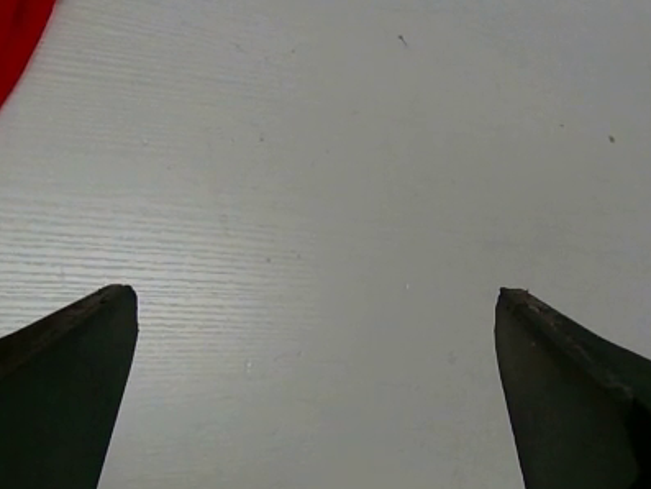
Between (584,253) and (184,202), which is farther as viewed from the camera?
(584,253)

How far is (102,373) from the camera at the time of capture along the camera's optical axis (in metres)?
0.13

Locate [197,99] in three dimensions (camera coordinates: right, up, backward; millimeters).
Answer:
(-74, 84, -371)

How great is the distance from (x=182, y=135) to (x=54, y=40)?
83 mm

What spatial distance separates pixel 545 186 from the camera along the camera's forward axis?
478 millimetres

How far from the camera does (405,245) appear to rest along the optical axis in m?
0.41

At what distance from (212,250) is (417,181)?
5.90 inches

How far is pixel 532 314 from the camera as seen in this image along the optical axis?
12.3 cm

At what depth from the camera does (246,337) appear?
0.35 meters

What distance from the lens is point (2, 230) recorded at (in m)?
0.31

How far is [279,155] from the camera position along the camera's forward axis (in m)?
0.39

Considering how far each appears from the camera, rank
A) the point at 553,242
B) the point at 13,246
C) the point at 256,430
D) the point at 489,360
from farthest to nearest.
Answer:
the point at 553,242 → the point at 489,360 → the point at 256,430 → the point at 13,246

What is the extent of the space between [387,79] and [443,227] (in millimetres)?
108

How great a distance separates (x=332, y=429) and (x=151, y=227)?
147mm

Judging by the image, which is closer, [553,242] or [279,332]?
[279,332]

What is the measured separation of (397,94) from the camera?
1.436 ft

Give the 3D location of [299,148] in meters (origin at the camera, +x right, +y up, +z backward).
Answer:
(-0.016, 0.059, -0.392)

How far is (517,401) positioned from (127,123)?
0.28 meters

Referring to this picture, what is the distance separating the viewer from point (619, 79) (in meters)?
0.55

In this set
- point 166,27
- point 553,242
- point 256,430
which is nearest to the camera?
point 256,430

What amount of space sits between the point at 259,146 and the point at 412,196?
10.7cm

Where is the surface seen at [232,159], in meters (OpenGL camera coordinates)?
(-0.054, 0.049, -0.371)

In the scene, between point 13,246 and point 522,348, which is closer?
point 522,348
